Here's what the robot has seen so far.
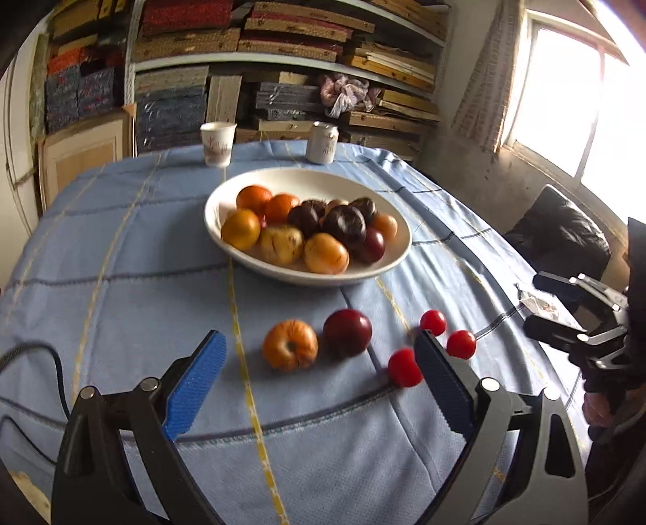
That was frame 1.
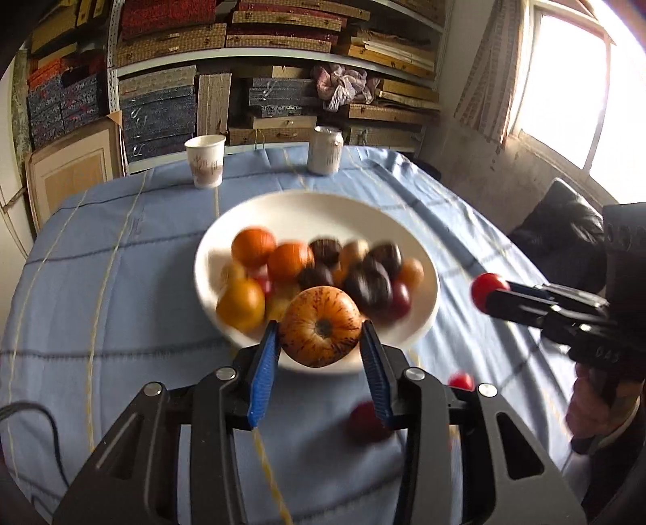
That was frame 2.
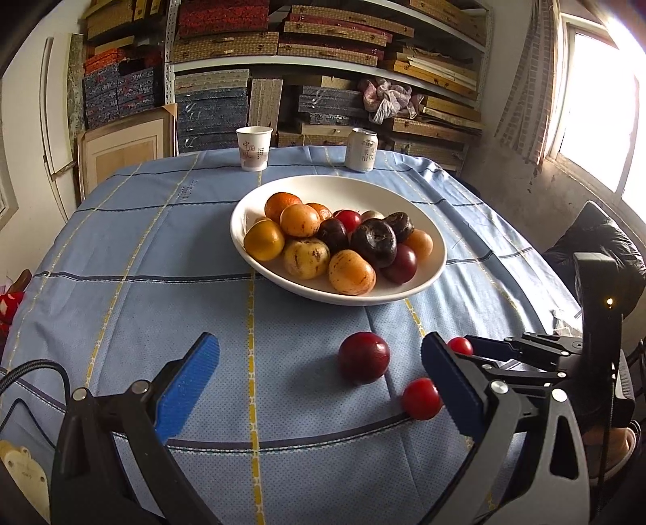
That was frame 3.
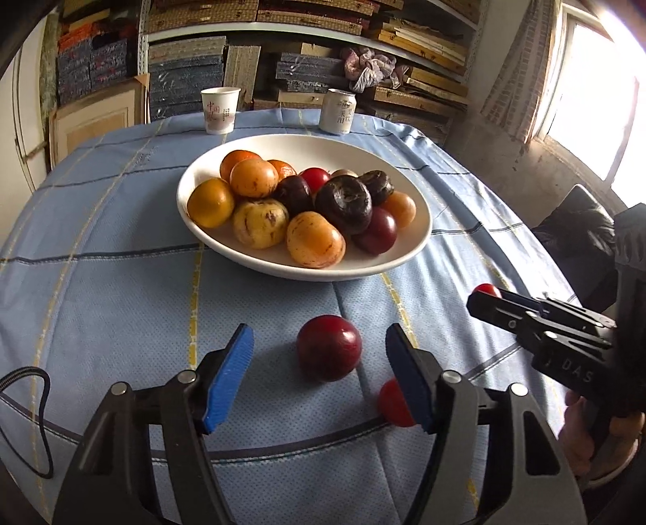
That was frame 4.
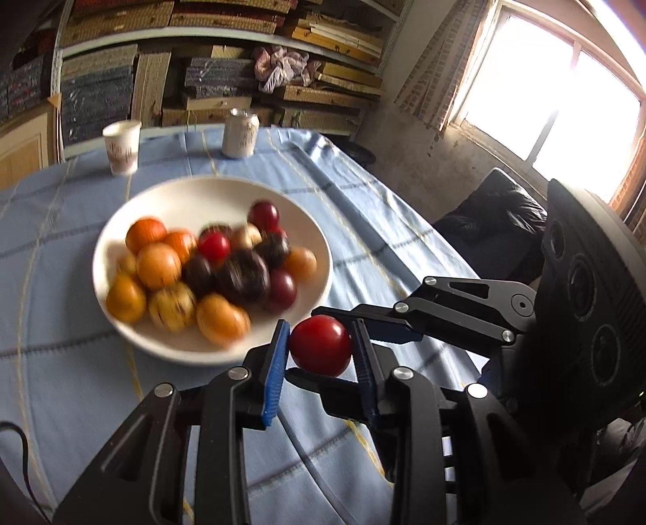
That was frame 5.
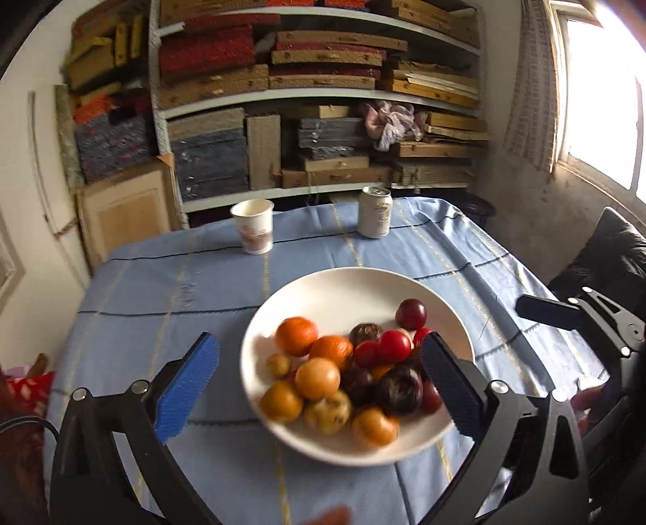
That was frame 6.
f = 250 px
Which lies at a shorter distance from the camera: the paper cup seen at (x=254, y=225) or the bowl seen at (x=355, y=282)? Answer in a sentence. Between the paper cup seen at (x=254, y=225) and the bowl seen at (x=355, y=282), the one that comes first in depth is the bowl.
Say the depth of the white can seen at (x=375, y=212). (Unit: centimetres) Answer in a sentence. From the viewpoint of this photo, the white can seen at (x=375, y=212) is 43.4 cm away.
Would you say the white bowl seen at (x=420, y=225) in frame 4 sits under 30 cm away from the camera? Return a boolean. true
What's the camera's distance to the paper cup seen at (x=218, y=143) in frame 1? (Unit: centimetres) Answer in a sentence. In camera coordinates, the paper cup seen at (x=218, y=143) in frame 1 has a depth of 40.2 cm.
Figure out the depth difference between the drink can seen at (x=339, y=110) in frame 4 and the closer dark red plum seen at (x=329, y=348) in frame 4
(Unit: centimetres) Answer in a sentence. The drink can seen at (x=339, y=110) in frame 4 sits deeper in the scene than the dark red plum seen at (x=329, y=348) in frame 4, by 27.4 cm.
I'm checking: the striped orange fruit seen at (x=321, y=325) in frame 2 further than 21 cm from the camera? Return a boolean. false
